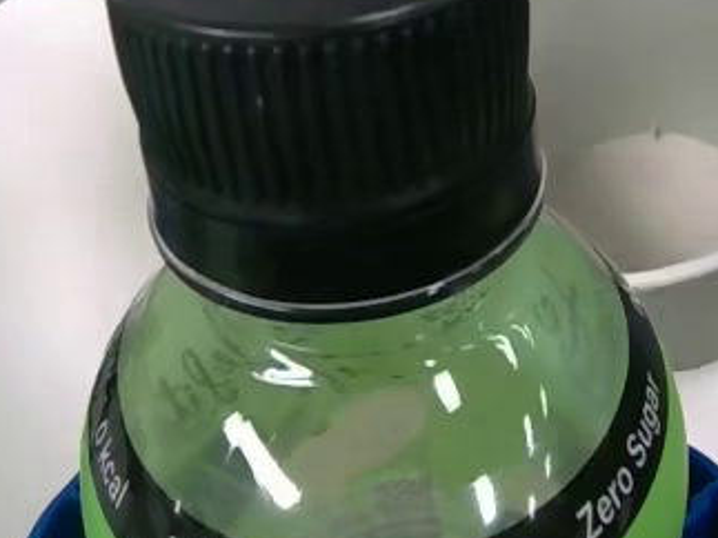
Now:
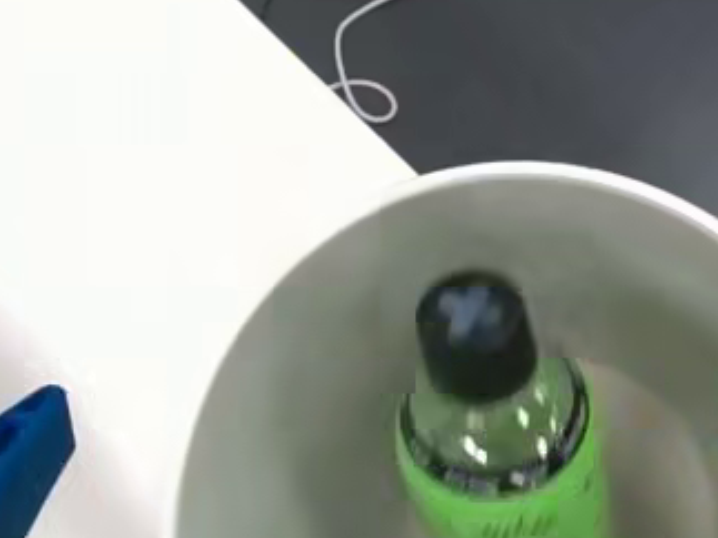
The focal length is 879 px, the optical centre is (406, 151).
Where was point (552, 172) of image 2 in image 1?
out of view
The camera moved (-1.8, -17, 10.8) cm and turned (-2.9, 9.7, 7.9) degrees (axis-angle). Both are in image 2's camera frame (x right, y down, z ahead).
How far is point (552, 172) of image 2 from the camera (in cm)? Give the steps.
Same point in image 1: out of view, so can't triangulate
Estimated depth ~ 27.4 cm
